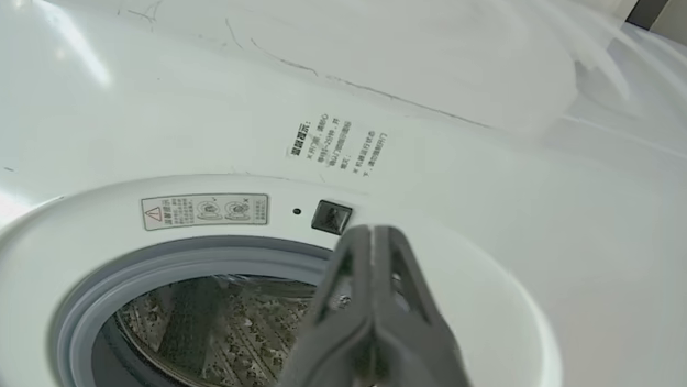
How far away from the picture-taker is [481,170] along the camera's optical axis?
30.4cm

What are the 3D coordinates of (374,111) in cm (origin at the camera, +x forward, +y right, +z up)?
(28.4, 1.6, 4.3)

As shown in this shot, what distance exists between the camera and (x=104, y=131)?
0.29 m

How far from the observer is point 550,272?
34.8 cm

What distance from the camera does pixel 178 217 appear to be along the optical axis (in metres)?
0.35

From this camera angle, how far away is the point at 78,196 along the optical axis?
1.082ft

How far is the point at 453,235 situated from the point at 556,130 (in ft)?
0.29

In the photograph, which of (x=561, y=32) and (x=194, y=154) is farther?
(x=561, y=32)

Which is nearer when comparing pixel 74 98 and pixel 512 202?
pixel 74 98

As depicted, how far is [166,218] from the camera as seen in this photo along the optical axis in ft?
1.17

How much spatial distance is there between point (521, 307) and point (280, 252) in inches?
7.08

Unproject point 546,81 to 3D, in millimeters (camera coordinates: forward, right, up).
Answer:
(396, 149, 82)

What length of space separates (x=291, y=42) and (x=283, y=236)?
0.427ft

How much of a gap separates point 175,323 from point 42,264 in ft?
1.17

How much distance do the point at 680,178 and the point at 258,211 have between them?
0.27m

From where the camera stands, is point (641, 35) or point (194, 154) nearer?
point (194, 154)

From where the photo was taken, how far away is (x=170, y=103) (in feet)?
0.94

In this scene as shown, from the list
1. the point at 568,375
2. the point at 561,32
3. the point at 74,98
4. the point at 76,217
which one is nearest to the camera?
the point at 74,98

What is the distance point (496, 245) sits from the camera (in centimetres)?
33.6

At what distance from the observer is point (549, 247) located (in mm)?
337

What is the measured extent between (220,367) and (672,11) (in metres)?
0.84

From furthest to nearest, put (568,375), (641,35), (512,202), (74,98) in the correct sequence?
(641,35) → (568,375) → (512,202) → (74,98)

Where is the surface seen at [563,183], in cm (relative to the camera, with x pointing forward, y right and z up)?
(30.8, 12.6, 0.6)
